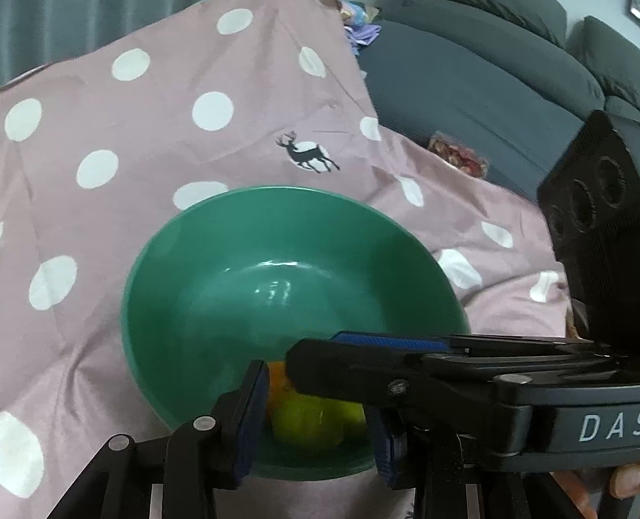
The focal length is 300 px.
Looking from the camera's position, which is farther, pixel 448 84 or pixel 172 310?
pixel 448 84

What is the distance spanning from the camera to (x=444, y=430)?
6.7cm

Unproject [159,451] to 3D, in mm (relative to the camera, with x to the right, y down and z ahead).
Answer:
(-44, 51, 60)

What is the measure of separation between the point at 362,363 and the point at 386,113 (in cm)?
58.8

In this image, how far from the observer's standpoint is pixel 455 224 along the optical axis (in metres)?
0.43

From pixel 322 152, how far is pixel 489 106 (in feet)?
1.30

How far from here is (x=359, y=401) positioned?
0.244ft

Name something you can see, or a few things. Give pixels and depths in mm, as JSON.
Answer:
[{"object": "pink dotted cloth", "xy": [103, 154], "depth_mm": 329}, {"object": "green bowl", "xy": [224, 299], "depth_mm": 225}, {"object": "green apple", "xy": [305, 426], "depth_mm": 114}, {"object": "grey sofa", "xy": [488, 82], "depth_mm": 514}]

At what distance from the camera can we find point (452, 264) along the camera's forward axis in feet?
1.11

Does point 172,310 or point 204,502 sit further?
point 172,310

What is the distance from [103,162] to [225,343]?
0.34 meters

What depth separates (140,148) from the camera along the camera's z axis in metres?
0.36

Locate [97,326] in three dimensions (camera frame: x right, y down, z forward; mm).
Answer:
(-158, 43, 163)

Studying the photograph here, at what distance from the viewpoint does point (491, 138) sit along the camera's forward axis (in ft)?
1.62

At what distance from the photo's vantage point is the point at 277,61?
0.42 m

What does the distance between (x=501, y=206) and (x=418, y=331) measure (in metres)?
0.41

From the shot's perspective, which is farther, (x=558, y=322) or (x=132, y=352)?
(x=558, y=322)

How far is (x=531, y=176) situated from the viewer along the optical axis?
471 mm
